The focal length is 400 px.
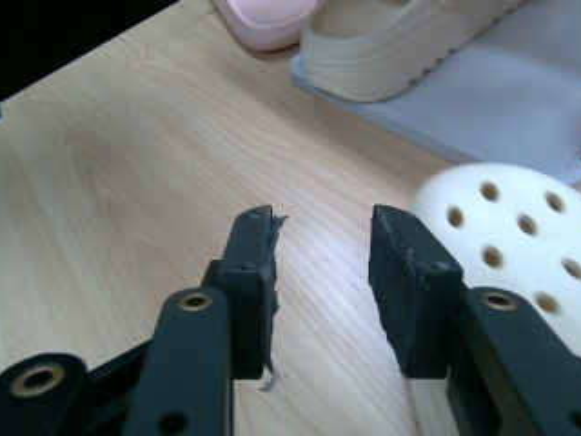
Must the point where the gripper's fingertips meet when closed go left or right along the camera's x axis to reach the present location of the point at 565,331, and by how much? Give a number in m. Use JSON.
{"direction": "right", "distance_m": 0.063}

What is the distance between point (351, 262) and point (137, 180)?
0.19 meters

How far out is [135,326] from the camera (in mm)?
237

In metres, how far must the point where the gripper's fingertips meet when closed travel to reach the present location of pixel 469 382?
0.05

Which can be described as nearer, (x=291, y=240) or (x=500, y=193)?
(x=500, y=193)

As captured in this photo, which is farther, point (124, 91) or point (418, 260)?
point (124, 91)

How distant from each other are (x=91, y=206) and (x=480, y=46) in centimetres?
33.1

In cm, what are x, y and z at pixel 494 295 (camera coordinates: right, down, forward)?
(3.6, 1.4, 7.0)

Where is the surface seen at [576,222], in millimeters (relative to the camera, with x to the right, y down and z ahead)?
(109, 2, 149)

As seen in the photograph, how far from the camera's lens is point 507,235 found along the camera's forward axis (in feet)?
0.48

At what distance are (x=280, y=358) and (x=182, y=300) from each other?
5.92 inches

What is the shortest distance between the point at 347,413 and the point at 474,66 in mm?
259

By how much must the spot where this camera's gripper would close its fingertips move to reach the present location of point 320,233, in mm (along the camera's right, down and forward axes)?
(10, 3, 135)

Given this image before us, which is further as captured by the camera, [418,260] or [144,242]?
[144,242]

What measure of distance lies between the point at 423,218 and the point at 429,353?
9.8cm

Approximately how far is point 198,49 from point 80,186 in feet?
0.64

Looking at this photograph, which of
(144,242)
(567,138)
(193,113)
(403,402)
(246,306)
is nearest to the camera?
(246,306)

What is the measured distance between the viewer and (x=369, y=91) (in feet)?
0.92

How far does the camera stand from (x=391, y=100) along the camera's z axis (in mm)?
291

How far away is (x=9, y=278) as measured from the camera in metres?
0.28

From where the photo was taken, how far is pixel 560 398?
0.05m

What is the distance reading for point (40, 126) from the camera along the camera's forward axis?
0.40 meters

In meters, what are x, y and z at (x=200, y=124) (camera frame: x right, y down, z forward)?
(-0.078, -0.081, 0.341)

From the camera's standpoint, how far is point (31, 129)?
0.40 m

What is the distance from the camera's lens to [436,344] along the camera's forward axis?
0.07 m

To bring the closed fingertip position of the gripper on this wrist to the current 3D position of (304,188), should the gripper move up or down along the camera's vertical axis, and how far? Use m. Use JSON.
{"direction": "up", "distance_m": 0.027}

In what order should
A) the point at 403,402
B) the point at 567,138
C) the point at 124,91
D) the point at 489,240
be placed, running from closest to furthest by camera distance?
the point at 489,240 → the point at 403,402 → the point at 567,138 → the point at 124,91
